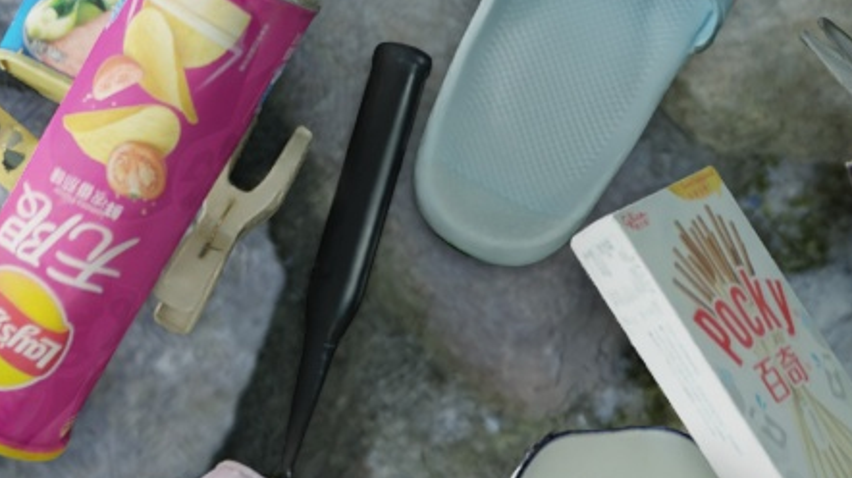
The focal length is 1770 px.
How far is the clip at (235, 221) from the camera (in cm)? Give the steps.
Edge pixels: (302, 127), (160, 325)
True size ≈ 10.2 cm
Size in pixels = √((302 − 160)² + (325 − 127)²) = 244 px
Distance = focal length × true size / size in pixels = 1770 × 10.2 / 244 = 74.0 cm
